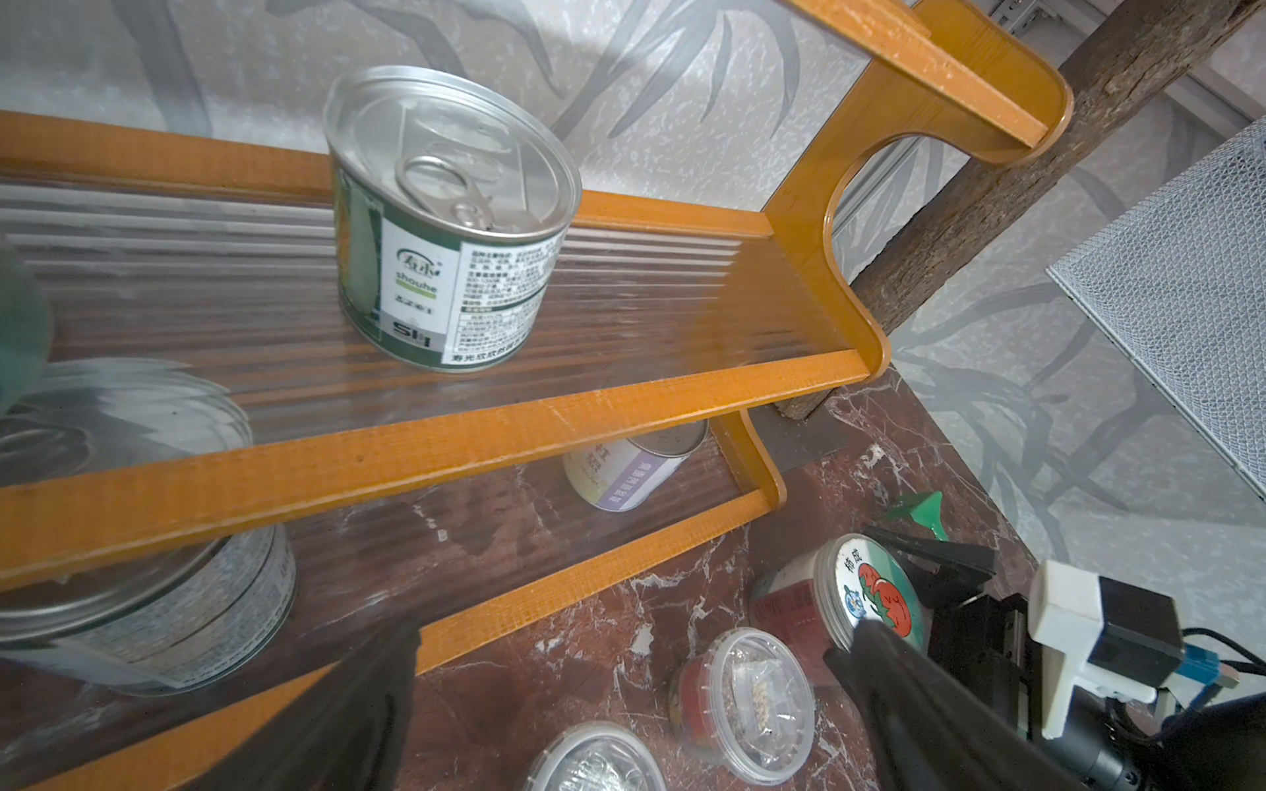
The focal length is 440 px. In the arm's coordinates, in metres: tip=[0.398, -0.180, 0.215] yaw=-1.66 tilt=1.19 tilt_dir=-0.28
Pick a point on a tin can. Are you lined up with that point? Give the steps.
Tin can: at (151, 624)
Going straight down, the gripper lands at: (472, 722)
Error right in the image ≈ -0.111 m
Error up in the image ≈ 0.011 m
Image right, in the arm's axes = (cos(yaw), sin(yaw)) = (cos(-1.66), sin(-1.66)) = (-0.089, -0.996)
Image up, in the arm's axes = (-sin(yaw), cos(yaw)) = (0.996, -0.089)
Move = error right * image right + error up * image up = -0.111 * (-0.089, -0.996) + 0.011 * (0.996, -0.089) = (0.021, 0.110) m
Goal = tip + move = (0.398, -0.180) + (0.021, 0.110) = (0.419, -0.070) m
Length of the move = sqrt(0.021^2 + 0.110^2) = 0.112 m
Lined up (within 0.02 m)? 0.112 >= 0.02, so no
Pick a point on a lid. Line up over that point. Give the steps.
Lid: at (432, 138)
Going straight down, the gripper lands at: (472, 722)
Error right in the image ≈ -0.074 m
Error up in the image ≈ 0.123 m
Image right, in the arm's axes = (cos(yaw), sin(yaw)) = (cos(-1.66), sin(-1.66)) = (-0.089, -0.996)
Image up, in the arm's axes = (-sin(yaw), cos(yaw)) = (0.996, -0.089)
Move = error right * image right + error up * image up = -0.074 * (-0.089, -0.996) + 0.123 * (0.996, -0.089) = (0.129, 0.063) m
Goal = tip + move = (0.398, -0.180) + (0.129, 0.063) = (0.527, -0.117) m
Length of the move = sqrt(0.129^2 + 0.063^2) = 0.144 m
Lined up to begin with (within 0.02 m)? 0.144 >= 0.02, so no
